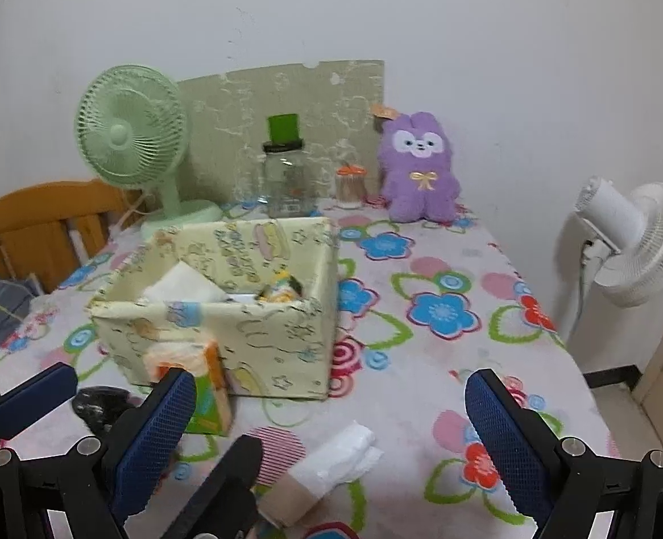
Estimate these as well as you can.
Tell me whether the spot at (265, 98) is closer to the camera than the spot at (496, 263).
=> no
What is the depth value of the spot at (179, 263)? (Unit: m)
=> 0.368 m
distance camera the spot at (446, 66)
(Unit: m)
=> 0.582 m
